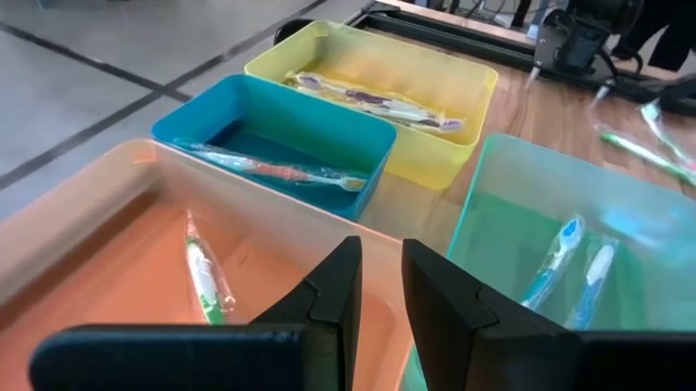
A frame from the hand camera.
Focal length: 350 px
Question: In the frame, which way do you look from the orange bin at (120, 277) to find the blue bin at (310, 125): down or up?
Answer: up

Question: Someone wants to drag the orange bin at (120, 277) to the blue bin at (310, 125). Do they drag it right or left in the picture?
Answer: right

Question: If the gripper moves 30 centimeters forward, will its fingertips undershoot the orange bin at (120, 277)?
Answer: Nope

